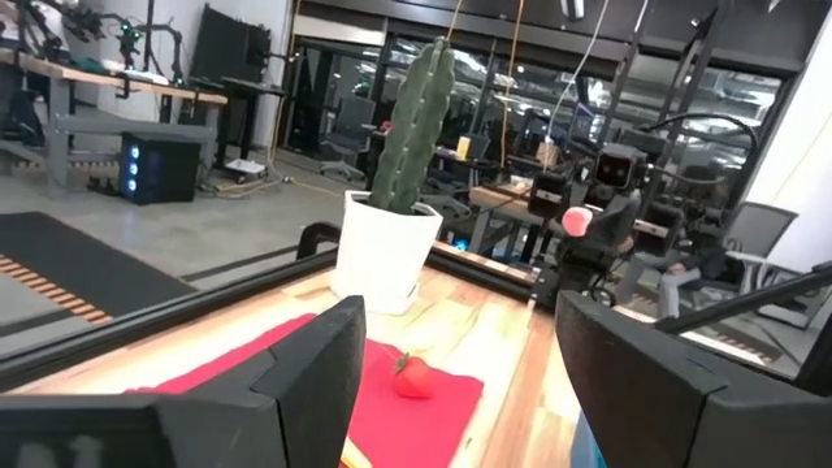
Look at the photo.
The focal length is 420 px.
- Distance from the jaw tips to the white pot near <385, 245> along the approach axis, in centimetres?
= 41.3
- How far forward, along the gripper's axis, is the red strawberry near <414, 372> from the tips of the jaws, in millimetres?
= 245
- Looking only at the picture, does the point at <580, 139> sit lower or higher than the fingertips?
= higher
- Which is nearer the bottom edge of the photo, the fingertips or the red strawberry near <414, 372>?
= the red strawberry near <414, 372>
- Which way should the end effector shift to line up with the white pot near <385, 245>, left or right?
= left
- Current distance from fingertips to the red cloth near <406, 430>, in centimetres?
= 30.2
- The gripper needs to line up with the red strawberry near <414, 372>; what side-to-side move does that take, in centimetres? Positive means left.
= 1.7
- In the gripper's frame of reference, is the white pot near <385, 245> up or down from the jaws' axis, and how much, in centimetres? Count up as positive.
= -13.9
